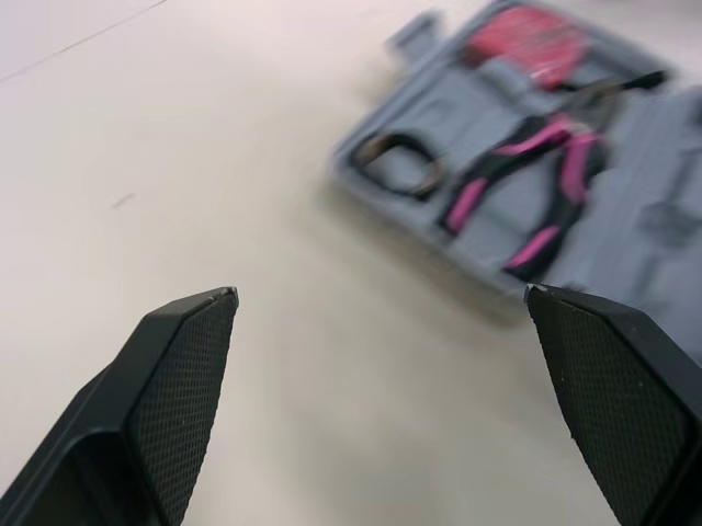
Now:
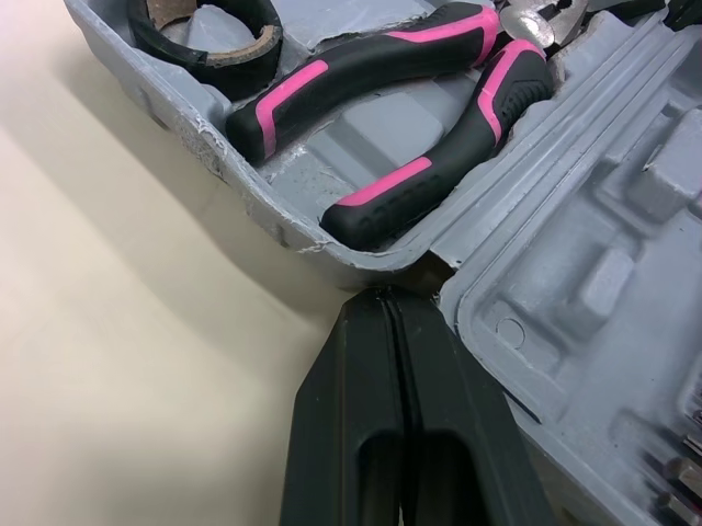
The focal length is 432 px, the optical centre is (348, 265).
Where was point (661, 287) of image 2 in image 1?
[696, 274]
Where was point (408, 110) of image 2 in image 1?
[522, 188]
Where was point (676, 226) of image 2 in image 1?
[700, 234]
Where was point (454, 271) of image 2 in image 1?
[584, 288]
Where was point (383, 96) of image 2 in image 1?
[505, 183]
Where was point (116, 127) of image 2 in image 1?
[361, 231]
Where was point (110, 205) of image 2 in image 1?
[379, 278]
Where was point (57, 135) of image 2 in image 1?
[333, 242]
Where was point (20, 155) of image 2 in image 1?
[321, 258]
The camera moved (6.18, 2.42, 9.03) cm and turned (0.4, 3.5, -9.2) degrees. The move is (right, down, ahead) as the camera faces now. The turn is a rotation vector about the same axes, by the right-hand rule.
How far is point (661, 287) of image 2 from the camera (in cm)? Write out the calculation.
Match in image 1: (696, 274)
Lens distortion: too large to triangulate
Depth ≈ 11.4 cm
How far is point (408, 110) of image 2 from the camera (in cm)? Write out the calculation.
Match in image 1: (522, 188)
Lens distortion: small
Without the rotation = (522, 188) rotated by (-0.4, -3.5, 9.2) degrees = (501, 219)
Disparity in y = 219 − 110 = 109 px
Pixels from centre = 219 − 265 = -46 px
Depth = (focal length × move down − pixels from centre × move ahead) ÷ disparity = (432 × 2.42 − (-46) × 9.03) ÷ 109 = (1045.44 − (-415.38)) ÷ 109 = 1460.82 ÷ 109 = 13.4 cm
